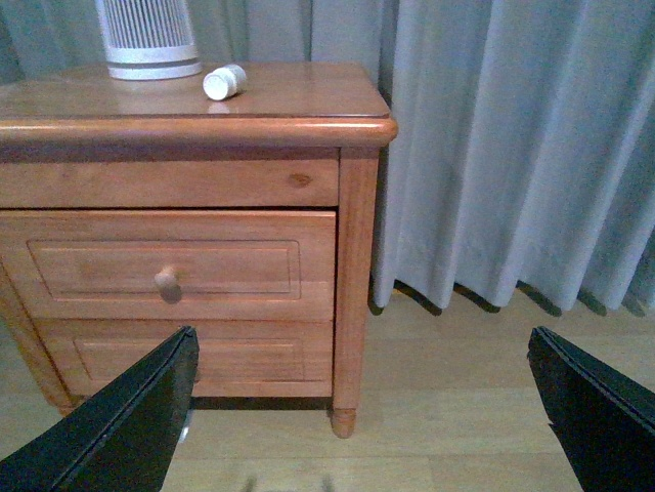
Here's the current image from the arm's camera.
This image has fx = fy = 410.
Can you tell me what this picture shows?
A brown wooden cabinet with drawers stands on a pale floor beside a grey-blue curtain, with a small white cylindrical piece and part of a larger white ribbed object on top, and two dark gripper fingers in the foreground.
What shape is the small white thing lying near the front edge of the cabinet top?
It is a short cylinder lying on its side.
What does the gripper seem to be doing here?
Its open, empty fingers are facing a wooden cabinet, perhaps to open a drawer or pick something up, but the exact task isn't clear.
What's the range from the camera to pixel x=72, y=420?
6.8 cm, roughly.
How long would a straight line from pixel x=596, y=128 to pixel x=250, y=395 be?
Somewhere around 75.4 cm.
